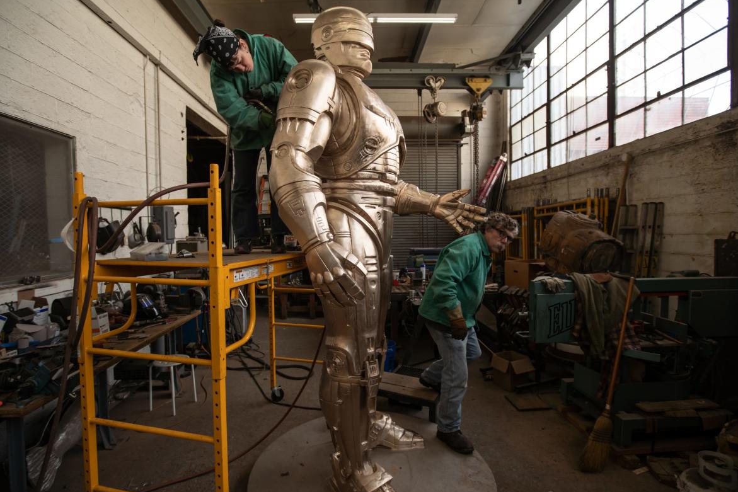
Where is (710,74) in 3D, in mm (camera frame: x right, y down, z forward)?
(3367, -1696, 3641)

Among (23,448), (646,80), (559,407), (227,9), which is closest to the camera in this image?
(23,448)

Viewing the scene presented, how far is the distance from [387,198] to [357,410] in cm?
104

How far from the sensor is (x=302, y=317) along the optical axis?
6.23 m

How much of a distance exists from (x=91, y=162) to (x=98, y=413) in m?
2.05

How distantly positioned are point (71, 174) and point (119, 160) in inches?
25.6

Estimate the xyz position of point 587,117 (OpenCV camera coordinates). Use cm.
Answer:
(339, -200, 570)

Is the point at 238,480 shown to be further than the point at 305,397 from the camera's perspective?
No

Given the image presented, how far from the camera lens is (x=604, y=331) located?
249 cm

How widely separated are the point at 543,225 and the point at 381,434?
5.59 m

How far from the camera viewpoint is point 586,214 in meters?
5.37

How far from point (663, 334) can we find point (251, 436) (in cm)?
308

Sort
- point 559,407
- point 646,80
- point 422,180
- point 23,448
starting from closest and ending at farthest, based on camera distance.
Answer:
point 23,448 < point 559,407 < point 646,80 < point 422,180

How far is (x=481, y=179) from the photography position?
8.50 metres

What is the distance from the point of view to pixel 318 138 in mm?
1534

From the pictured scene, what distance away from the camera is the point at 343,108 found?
1715 mm

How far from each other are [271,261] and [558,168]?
239 inches

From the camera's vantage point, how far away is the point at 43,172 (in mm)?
2642

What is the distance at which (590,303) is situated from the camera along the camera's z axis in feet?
8.13

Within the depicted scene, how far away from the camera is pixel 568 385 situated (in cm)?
303

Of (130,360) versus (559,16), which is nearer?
(130,360)

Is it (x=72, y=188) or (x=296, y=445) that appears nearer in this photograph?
(x=296, y=445)

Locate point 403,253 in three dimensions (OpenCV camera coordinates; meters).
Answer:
(0.79, 0.18, 8.40)
